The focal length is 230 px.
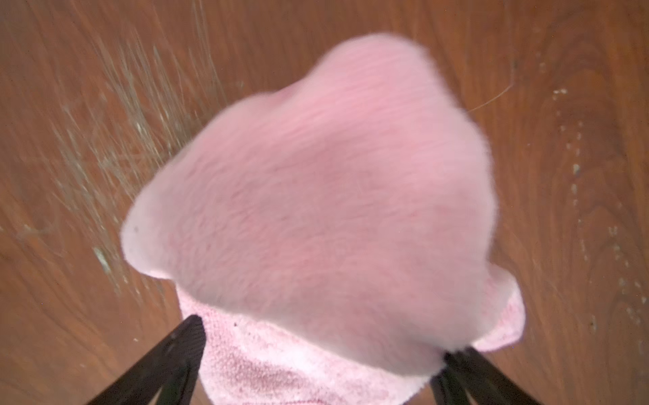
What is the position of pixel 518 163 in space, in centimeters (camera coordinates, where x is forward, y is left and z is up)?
(13.0, -11.5, 2.0)

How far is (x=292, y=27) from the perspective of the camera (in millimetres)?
118

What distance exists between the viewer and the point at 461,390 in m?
0.076

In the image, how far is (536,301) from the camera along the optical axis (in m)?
0.144

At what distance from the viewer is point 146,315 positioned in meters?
0.146

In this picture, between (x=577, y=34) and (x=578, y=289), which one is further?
(x=578, y=289)

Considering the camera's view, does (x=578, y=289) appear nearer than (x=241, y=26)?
No

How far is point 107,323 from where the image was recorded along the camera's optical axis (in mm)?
147

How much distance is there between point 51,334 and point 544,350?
0.324 metres

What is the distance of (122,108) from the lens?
125 millimetres

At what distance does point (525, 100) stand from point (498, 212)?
0.192 feet

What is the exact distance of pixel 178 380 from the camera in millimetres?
79

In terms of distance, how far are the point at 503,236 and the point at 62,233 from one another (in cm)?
26.6

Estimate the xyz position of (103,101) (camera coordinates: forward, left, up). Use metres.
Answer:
(0.124, 0.117, 0.051)

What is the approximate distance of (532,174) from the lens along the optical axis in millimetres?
131

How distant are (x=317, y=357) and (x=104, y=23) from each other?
19.6 cm

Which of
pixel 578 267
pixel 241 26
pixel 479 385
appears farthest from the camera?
pixel 578 267
